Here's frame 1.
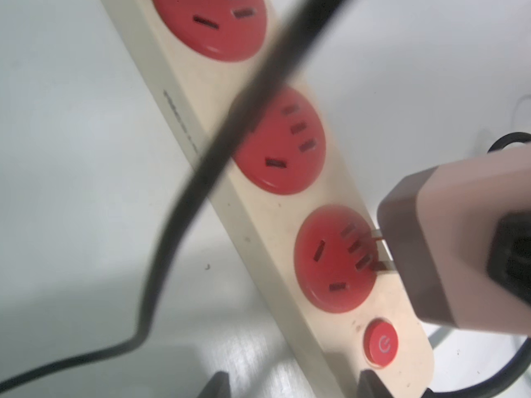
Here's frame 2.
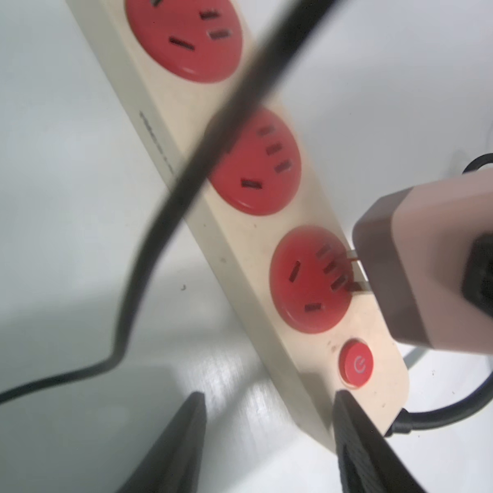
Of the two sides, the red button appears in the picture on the right.
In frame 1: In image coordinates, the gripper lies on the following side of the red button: left.
